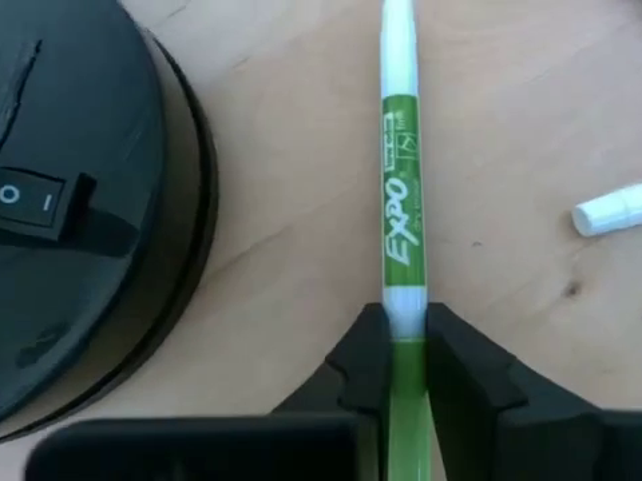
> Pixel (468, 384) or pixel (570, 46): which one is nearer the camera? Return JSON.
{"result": "pixel (468, 384)"}
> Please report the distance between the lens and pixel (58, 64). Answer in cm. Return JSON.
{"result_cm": 9.0}
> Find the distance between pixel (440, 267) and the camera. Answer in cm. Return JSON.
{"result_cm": 9.5}
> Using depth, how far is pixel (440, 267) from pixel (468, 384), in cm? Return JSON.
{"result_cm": 3.3}
